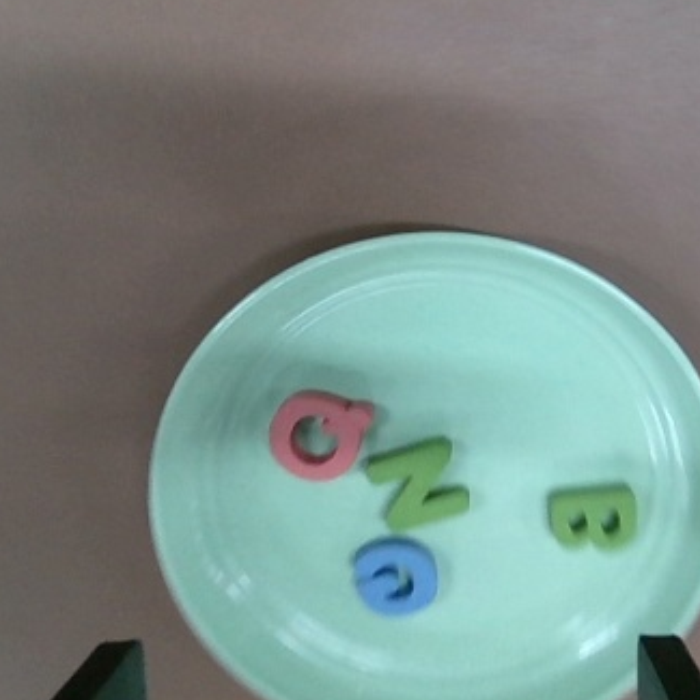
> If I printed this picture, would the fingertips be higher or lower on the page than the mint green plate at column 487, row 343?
Lower.
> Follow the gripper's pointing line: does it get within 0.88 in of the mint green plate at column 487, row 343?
No.
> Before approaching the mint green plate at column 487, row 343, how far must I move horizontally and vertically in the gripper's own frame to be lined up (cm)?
3 right, then 5 up
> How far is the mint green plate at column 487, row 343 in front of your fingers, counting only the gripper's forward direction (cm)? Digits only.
13
